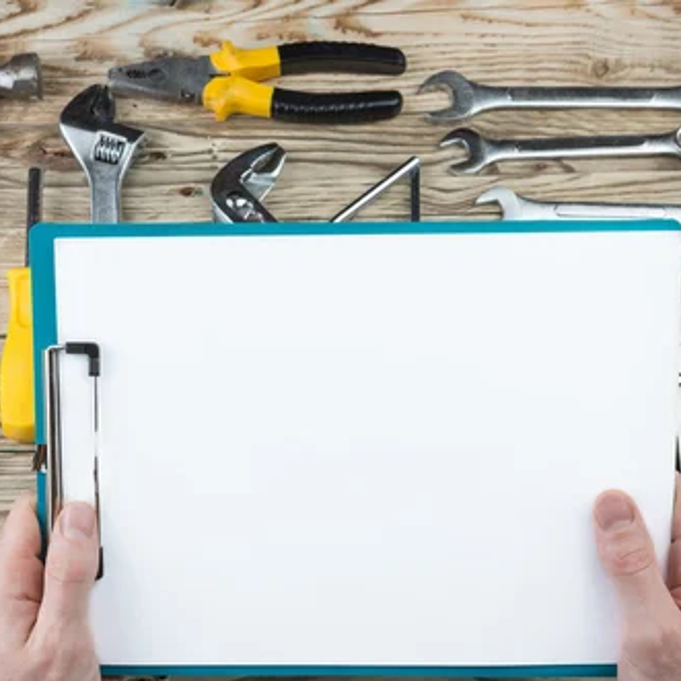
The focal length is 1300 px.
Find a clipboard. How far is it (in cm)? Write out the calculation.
Pixel: (309, 647)
Endpoints: (44, 461), (673, 424)
Size in the image = sqrt((673 - 44)**2 + (461 - 424)**2) = 630 px
Physical size ~ 32.0 cm
Depth = focal length * physical size / size in the image = 1300 * 32.0 / 630 = 66.0 cm
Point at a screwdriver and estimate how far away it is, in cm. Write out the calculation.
Pixel: (19, 338)
Endpoints: (13, 439), (33, 167)
Size in the image = sqrt((33 - 13)**2 + (439 - 167)**2) = 273 px
Physical size ~ 15.0 cm
Depth = focal length * physical size / size in the image = 1300 * 15.0 / 273 = 71.4 cm
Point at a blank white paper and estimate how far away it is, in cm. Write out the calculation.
Pixel: (365, 443)
Endpoints: (68, 468), (673, 412)
Size in the image = sqrt((673 - 68)**2 + (468 - 412)**2) = 608 px
Physical size ~ 31.0 cm
Depth = focal length * physical size / size in the image = 1300 * 31.0 / 608 = 66.3 cm
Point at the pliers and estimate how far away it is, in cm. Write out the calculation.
Pixel: (268, 62)
Endpoints: (110, 79), (404, 70)
Size in the image = sqrt((404 - 110)**2 + (79 - 70)**2) = 294 px
Physical size ~ 17.8 cm
Depth = focal length * physical size / size in the image = 1300 * 17.8 / 294 = 78.7 cm
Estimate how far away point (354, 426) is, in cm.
66.2
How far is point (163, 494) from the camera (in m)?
0.667
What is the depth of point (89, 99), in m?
0.783
